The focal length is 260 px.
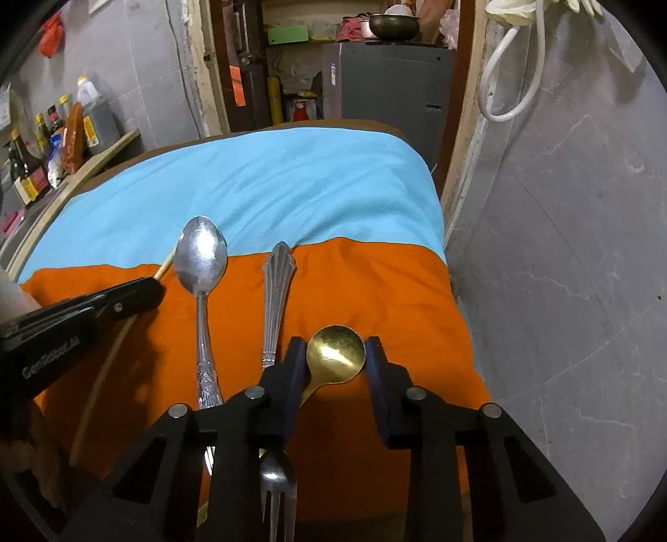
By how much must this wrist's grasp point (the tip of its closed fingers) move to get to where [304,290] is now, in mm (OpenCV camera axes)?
(-16, -30, 14)

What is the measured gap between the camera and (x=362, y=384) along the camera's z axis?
0.368 ft

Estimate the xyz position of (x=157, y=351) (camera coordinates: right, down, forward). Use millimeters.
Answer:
(-99, 41, 118)

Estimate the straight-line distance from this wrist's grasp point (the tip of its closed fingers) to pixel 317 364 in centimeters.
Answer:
1.7

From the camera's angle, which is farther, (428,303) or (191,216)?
(191,216)

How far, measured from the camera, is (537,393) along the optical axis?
1.576 feet

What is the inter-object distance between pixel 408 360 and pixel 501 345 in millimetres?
787

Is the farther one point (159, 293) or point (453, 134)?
point (453, 134)

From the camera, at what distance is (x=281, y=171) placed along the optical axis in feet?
0.64

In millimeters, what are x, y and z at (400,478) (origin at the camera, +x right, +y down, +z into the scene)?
(31, 88, 85)

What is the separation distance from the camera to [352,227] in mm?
169

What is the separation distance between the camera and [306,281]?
0.15 m

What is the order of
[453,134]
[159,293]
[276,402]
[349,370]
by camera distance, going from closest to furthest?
[276,402], [349,370], [159,293], [453,134]

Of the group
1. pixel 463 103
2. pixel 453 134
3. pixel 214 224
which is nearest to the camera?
pixel 214 224

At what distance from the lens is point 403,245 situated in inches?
6.53

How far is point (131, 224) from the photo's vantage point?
177mm

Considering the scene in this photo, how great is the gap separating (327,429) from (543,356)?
0.69 metres

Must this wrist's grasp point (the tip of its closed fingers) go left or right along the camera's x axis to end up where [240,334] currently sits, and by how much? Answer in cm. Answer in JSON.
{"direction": "left", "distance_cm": 4.9}

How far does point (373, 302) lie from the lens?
0.14m

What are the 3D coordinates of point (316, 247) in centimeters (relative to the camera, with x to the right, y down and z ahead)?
(-0.9, -2.0, 16.2)

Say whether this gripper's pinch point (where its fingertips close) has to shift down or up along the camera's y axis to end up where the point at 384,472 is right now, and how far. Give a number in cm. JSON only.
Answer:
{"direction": "down", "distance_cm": 4.8}

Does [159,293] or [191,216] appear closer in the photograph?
[159,293]

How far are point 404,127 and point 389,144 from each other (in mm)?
869

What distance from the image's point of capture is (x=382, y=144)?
21.9 centimetres

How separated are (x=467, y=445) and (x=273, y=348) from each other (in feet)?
0.32

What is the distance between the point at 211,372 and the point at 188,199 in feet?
0.49

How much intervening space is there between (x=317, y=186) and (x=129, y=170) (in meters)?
0.24
